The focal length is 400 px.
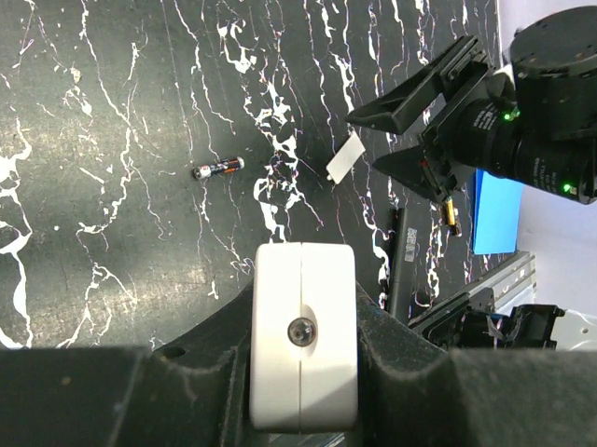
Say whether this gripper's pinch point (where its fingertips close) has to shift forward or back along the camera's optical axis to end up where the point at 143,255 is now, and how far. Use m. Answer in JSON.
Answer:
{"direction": "forward", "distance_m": 0.151}

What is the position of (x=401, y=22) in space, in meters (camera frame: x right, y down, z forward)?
(0.129, -0.250, 0.497)

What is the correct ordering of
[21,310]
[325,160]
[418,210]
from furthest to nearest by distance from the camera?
[418,210] → [325,160] → [21,310]

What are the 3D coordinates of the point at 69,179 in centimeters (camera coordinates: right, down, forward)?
(-15.0, -2.9, 26.8)

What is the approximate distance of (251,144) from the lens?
0.358m

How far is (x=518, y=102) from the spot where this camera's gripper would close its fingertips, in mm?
191

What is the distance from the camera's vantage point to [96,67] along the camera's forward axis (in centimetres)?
27.7

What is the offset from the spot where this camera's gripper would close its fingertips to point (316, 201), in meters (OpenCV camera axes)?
(0.016, -0.041, 0.261)

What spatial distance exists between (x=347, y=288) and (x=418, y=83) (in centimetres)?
30.1

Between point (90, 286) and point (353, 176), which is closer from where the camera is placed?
point (90, 286)

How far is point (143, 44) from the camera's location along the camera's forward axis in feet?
0.975

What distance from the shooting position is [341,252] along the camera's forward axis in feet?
0.286

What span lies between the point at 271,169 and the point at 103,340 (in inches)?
7.68

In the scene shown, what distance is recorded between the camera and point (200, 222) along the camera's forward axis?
0.328 m

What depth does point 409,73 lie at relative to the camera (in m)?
0.509

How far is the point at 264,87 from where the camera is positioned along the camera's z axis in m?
0.366

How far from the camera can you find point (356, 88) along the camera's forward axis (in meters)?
0.446

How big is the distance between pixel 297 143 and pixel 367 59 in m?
0.150

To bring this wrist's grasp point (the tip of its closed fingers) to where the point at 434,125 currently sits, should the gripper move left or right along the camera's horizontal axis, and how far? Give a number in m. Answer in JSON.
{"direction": "right", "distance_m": 0.104}

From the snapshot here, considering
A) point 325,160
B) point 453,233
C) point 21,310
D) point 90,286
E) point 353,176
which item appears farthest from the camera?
point 453,233

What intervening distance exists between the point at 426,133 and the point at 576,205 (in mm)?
548

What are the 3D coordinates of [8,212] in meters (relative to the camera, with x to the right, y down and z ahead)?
(-0.175, -0.006, 0.248)

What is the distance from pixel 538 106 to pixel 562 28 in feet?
0.141

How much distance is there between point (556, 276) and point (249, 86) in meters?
0.707

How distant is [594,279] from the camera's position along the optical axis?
0.703 metres

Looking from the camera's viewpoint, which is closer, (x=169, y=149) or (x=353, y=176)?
(x=169, y=149)

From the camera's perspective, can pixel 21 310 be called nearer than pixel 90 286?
Yes
